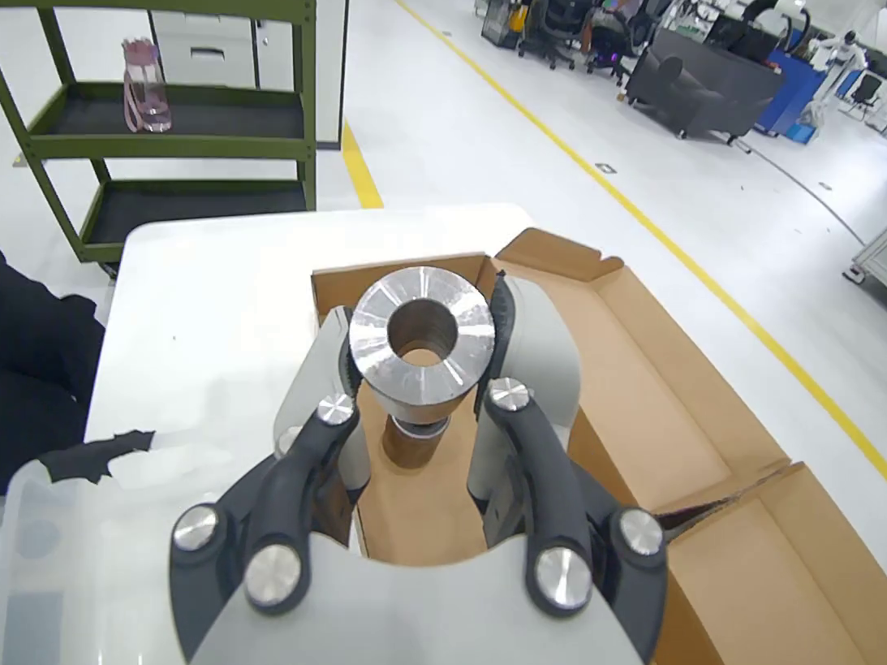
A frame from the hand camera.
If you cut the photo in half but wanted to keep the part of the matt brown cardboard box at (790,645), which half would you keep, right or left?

right

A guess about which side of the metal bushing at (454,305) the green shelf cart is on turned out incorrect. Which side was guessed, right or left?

right

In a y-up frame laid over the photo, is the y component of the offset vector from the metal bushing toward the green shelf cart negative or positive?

positive

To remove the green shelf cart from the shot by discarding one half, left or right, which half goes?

left

